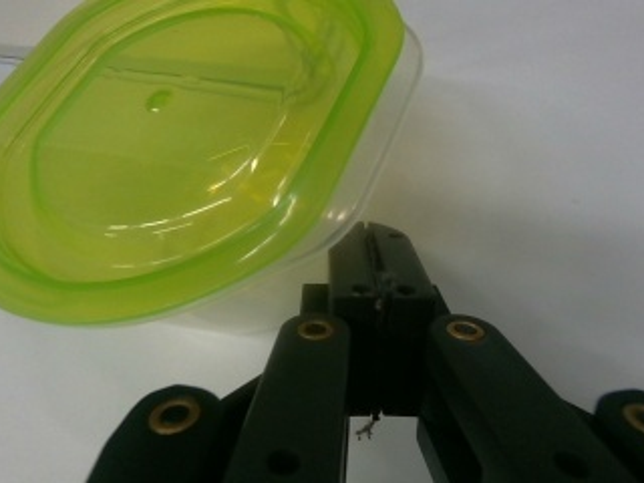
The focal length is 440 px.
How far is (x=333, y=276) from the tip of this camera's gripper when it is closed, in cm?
3.0

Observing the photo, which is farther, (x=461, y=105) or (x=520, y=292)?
(x=461, y=105)

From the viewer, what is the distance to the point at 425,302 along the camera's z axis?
0.076 meters

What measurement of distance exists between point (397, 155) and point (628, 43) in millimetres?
87

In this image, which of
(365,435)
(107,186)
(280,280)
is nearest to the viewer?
(365,435)

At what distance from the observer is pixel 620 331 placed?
106mm

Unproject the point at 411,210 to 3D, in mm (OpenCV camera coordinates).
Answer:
(28, -10, 137)

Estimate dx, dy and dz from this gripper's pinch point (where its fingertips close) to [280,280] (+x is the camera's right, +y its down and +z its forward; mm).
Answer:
(-20, 5, 13)

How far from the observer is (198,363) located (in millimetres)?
131

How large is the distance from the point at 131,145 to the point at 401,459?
0.502 feet

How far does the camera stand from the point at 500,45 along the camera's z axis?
15.9cm

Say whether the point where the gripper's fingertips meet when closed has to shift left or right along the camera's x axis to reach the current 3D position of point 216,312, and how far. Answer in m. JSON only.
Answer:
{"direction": "left", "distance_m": 0.039}

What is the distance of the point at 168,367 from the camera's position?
5.24 inches

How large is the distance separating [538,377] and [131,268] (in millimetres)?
127

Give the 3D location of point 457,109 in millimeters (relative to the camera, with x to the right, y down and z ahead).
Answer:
(47, -45, 150)

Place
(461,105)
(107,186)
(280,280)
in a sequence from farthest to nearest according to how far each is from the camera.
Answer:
(107,186) > (461,105) > (280,280)

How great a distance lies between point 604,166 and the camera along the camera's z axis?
127 mm

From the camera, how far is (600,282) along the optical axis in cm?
11.3

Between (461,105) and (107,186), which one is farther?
(107,186)

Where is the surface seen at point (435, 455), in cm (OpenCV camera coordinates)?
(1.8, 3.4, 6.8)

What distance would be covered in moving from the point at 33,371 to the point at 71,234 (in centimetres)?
5.1

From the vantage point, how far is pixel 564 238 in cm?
12.1

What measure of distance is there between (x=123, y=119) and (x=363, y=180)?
116mm

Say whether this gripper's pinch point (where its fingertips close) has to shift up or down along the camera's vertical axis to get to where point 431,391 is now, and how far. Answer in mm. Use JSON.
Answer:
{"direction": "down", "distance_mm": 19}

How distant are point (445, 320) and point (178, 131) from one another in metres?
0.140

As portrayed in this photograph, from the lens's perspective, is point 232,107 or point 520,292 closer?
point 520,292

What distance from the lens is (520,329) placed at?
113 mm
